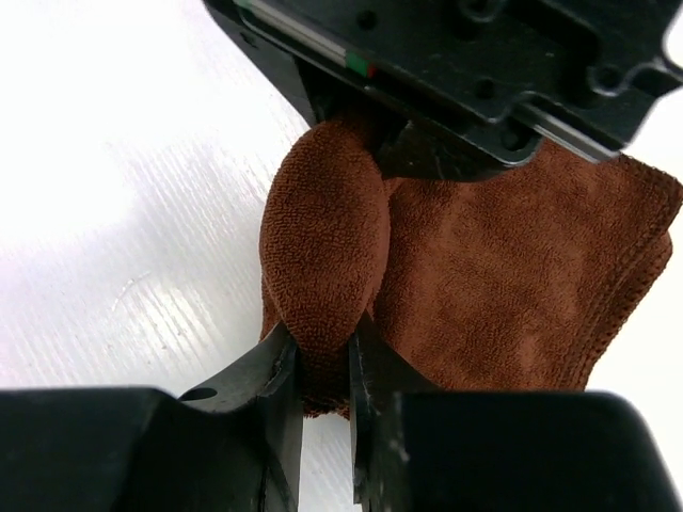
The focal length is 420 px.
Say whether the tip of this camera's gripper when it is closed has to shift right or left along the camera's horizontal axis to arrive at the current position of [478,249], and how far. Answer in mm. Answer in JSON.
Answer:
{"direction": "right", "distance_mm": 64}

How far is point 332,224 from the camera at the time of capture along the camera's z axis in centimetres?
11.8

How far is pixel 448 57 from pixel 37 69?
0.207m

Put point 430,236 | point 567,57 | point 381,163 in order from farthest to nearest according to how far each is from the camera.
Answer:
point 430,236 → point 381,163 → point 567,57

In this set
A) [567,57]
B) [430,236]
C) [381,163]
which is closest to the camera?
[567,57]

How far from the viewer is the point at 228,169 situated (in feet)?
0.623

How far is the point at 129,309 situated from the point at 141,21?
13.3 cm

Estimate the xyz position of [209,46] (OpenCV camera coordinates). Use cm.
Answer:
(-6.2, -9.9, 19.4)

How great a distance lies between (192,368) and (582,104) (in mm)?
172

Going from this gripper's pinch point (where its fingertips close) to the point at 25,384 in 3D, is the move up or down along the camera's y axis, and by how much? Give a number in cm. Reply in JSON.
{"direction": "down", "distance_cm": 3.4}

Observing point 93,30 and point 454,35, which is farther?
point 93,30

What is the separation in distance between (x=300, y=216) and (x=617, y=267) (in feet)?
0.500

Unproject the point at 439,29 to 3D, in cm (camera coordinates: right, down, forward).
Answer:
(1.4, -3.4, 6.2)

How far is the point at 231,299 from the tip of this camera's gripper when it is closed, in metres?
0.057

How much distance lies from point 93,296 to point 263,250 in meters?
0.104

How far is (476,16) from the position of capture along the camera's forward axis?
0.060m

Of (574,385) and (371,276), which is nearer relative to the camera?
(371,276)

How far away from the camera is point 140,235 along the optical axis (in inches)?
7.30

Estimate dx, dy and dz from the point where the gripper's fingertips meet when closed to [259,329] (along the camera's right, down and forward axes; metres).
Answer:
(-0.031, 0.011, 0.036)

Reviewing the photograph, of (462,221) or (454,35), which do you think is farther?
(462,221)

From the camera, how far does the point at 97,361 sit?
0.180 metres

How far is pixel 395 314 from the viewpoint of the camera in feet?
0.561

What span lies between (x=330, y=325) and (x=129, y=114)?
0.481ft

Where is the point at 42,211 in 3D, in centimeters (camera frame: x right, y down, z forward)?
(-13.3, -2.1, 18.4)

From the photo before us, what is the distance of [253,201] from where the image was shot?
0.189 meters

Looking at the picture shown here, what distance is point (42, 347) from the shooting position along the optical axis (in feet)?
0.588

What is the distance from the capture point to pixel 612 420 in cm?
3.2
